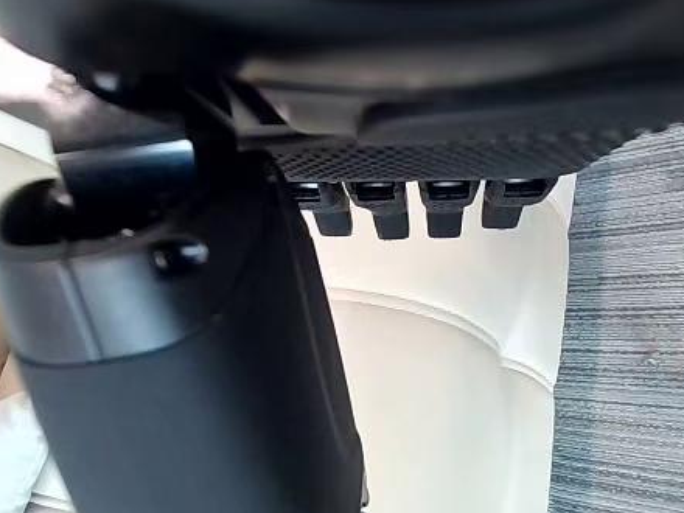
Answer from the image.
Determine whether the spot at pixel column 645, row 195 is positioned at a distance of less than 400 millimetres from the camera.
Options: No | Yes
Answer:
No
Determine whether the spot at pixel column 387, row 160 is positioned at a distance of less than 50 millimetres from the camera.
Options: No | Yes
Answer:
No
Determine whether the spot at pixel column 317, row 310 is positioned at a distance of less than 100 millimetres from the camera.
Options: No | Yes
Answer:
Yes
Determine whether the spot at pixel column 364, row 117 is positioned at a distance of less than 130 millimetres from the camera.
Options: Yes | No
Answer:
Yes
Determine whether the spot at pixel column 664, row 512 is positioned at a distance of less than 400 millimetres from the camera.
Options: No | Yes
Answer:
No
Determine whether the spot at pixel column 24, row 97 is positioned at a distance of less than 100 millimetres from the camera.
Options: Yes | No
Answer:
Yes
